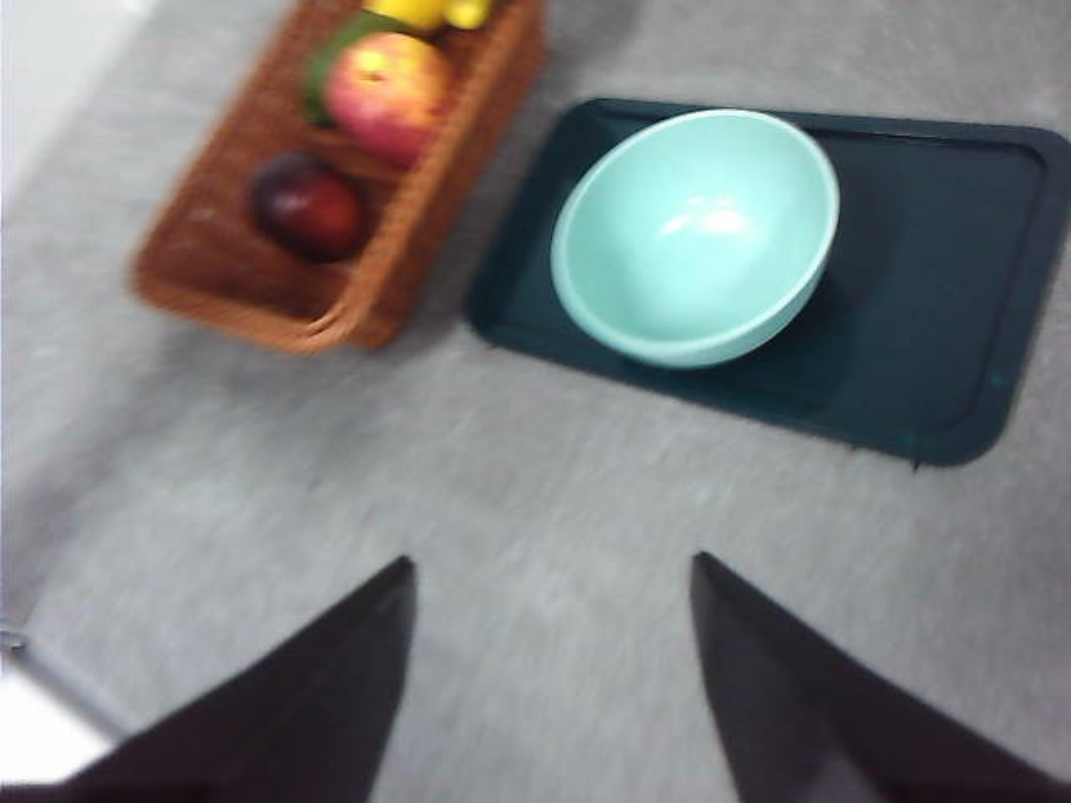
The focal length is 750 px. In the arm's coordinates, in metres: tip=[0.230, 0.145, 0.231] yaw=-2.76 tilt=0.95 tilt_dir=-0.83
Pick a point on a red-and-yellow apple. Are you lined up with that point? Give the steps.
Red-and-yellow apple: at (387, 92)
Spot straight below the gripper: (781, 713)
Offset right in the picture ≈ -0.159 m
Offset up in the picture ≈ 0.320 m
Picture right, in the arm's axes = (cos(yaw), sin(yaw)) = (cos(-2.76), sin(-2.76)) = (-0.928, -0.372)
Picture up, in the arm's axes = (-sin(yaw), cos(yaw)) = (0.372, -0.928)
Move = offset right × picture right + offset up × picture up = -0.159 × (-0.928, -0.372) + 0.320 × (0.372, -0.928) = (0.267, -0.238) m
Target = tip + move = (0.230, 0.145) + (0.267, -0.238) = (0.497, -0.093) m
Distance to move = √(0.267² + (-0.238)²) = 0.358 m
Lined up (within 0.02 m)? 0.358 ≥ 0.02, so no
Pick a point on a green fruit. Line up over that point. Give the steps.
Green fruit: at (333, 51)
Spot straight below the gripper: (781, 713)
Offset right in the picture ≈ -0.202 m
Offset up in the picture ≈ 0.374 m
Picture right, in the arm's axes = (cos(yaw), sin(yaw)) = (cos(-2.76), sin(-2.76)) = (-0.928, -0.372)
Picture up, in the arm's axes = (-sin(yaw), cos(yaw)) = (0.372, -0.928)
Move = offset right × picture right + offset up × picture up = -0.202 × (-0.928, -0.372) + 0.374 × (0.372, -0.928) = (0.327, -0.272) m
Target = tip + move = (0.230, 0.145) + (0.327, -0.272) = (0.557, -0.127) m
Distance to move = √(0.327² + (-0.272)²) = 0.425 m
Already lined up (within 0.02 m)? 0.425 ≥ 0.02, so no
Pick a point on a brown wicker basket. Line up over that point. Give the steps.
Brown wicker basket: at (236, 285)
Spot straight below the gripper: (781, 713)
Offset right in the picture ≈ -0.309 m
Offset up in the picture ≈ 0.268 m
Picture right, in the arm's axes = (cos(yaw), sin(yaw)) = (cos(-2.76), sin(-2.76)) = (-0.928, -0.372)
Picture up, in the arm's axes = (-sin(yaw), cos(yaw)) = (0.372, -0.928)
Move = offset right × picture right + offset up × picture up = -0.309 × (-0.928, -0.372) + 0.268 × (0.372, -0.928) = (0.386, -0.134) m
Target = tip + move = (0.230, 0.145) + (0.386, -0.134) = (0.616, 0.011) m
Distance to move = √(0.386² + (-0.134)²) = 0.409 m
Already lined up (within 0.02 m)? 0.409 ≥ 0.02, so no
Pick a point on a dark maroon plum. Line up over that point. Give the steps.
Dark maroon plum: at (310, 208)
Spot straight below the gripper: (781, 713)
Offset right in the picture ≈ -0.213 m
Offset up in the picture ≈ 0.266 m
Picture right, in the arm's axes = (cos(yaw), sin(yaw)) = (cos(-2.76), sin(-2.76)) = (-0.928, -0.372)
Picture up, in the arm's axes = (-sin(yaw), cos(yaw)) = (0.372, -0.928)
Move = offset right × picture right + offset up × picture up = -0.213 × (-0.928, -0.372) + 0.266 × (0.372, -0.928) = (0.297, -0.168) m
Target = tip + move = (0.230, 0.145) + (0.297, -0.168) = (0.527, -0.023) m
Distance to move = √(0.297² + (-0.168)²) = 0.341 m
Already lined up (within 0.02 m)? 0.341 ≥ 0.02, so no
